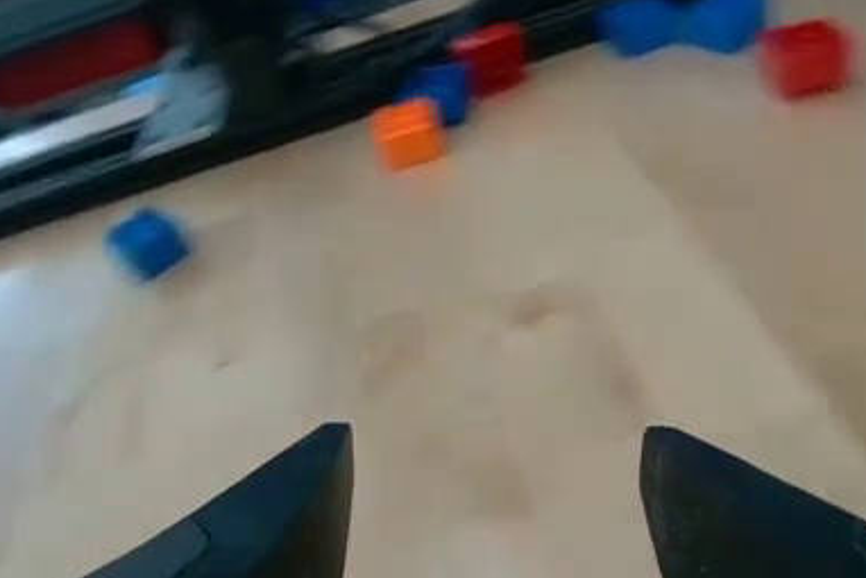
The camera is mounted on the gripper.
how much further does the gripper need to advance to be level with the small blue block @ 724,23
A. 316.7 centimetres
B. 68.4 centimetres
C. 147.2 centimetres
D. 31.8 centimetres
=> D
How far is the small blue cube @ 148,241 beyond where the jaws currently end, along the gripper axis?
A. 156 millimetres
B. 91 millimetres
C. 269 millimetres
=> C
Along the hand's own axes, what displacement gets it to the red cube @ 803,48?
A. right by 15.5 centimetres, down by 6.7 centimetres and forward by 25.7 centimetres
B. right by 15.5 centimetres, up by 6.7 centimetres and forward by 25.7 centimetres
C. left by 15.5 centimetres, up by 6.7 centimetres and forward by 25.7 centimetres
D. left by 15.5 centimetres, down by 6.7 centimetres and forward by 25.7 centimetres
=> B
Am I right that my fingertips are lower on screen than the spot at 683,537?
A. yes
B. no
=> B
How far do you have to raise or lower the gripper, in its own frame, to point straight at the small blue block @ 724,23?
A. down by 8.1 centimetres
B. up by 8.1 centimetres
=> B
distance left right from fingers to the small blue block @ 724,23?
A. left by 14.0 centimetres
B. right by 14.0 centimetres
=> B
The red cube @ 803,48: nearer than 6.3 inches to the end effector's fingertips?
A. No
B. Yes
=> A
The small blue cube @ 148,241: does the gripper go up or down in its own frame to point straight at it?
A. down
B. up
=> A
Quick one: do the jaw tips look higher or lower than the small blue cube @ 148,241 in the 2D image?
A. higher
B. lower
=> B
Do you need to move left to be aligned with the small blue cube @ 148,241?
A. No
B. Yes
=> B
